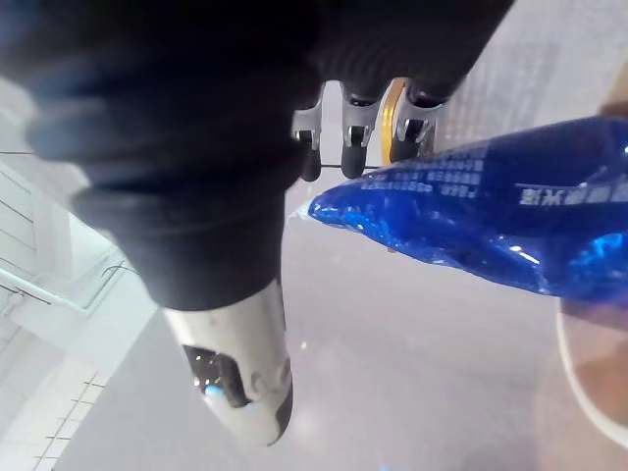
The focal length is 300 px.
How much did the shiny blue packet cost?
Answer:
The photo doesn't show a price, so I can't tell what it cost.
Please tell me whether the spot at <280, 209> or the spot at <129, 68> is farther from the camera.
Answer:
the spot at <280, 209>
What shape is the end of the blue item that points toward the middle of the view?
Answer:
It narrows to a pointed tip.
Camera-to-spot at <492, 211> range? Report lengths in inches.
Answer:
3.1 inches
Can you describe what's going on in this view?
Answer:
A dark robot hand with metallic finger parts reaches in from the top over a plain greyish surface. A shiny blue item with pale printing comes in from the right, and white bars or wire-like shapes are visible at the left.
How far is it from the spot at <43, 30> over to the spot at <492, 211>? Report lengths in inches.
Answer:
3.7 inches
How much further from the camera does the spot at <433, 234> appear to be than the spot at <43, 30>? Report lengths in inches.
Answer:
2.3 inches
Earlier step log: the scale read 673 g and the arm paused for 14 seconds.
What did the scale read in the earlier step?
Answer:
The scale read 673 g.
